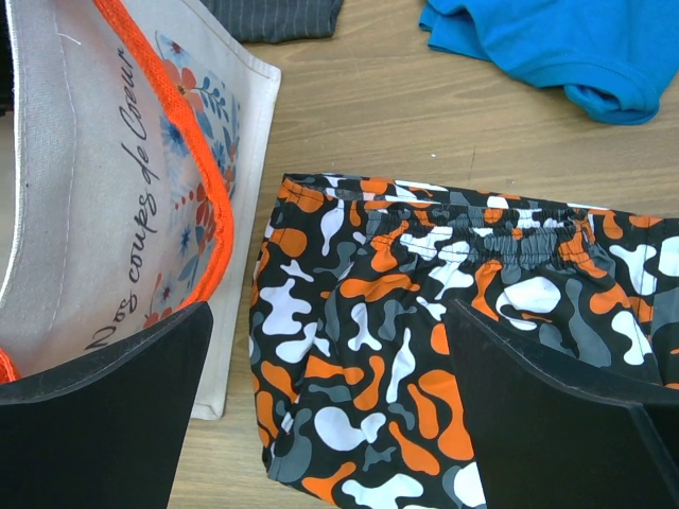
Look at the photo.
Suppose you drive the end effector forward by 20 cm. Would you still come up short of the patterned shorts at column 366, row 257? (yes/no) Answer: no
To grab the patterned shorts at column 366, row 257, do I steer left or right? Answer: right
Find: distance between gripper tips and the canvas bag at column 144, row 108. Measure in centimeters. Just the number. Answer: 16.0
